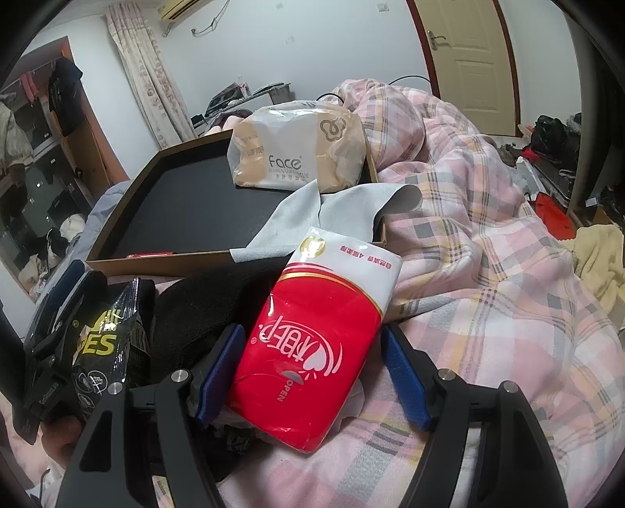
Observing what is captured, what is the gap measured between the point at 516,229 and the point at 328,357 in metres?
0.249

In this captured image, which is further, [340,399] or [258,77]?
[258,77]

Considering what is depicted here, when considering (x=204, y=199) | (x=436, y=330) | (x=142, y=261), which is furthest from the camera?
(x=204, y=199)

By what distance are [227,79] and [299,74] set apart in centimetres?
62.7

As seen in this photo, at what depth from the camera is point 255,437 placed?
88mm

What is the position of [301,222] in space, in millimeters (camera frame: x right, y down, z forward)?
(-7, -32, 173)

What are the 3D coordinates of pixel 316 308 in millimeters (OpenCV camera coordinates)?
(2, 16, 94)

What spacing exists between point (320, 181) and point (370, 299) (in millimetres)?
132

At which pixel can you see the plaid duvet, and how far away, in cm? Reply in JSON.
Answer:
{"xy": [488, 242], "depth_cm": 19.5}

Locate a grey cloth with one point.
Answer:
[312,219]

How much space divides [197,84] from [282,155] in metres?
2.274

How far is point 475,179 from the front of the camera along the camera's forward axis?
21.1cm

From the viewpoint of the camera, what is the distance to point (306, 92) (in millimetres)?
1586

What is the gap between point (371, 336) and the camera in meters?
0.094

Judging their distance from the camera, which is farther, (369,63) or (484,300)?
(369,63)

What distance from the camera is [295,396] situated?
3.27 inches

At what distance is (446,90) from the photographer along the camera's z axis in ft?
4.316

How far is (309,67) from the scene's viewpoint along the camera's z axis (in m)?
1.419

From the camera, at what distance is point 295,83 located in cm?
153.5

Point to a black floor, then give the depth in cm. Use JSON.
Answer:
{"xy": [195, 202], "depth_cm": 23.9}
